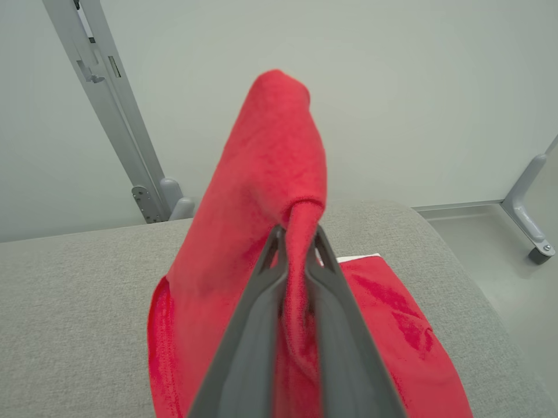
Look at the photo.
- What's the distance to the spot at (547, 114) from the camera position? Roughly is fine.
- 0.50 m.
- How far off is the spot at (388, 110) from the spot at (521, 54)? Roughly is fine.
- 0.22 m.
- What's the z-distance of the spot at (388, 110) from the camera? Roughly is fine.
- 0.47 m.
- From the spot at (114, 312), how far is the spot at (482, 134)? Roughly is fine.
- 0.65 m.
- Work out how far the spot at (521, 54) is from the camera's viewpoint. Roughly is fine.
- 0.42 m.
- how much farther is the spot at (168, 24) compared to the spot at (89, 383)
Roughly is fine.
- 0.12 m.
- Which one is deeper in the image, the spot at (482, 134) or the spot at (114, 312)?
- The spot at (482, 134).
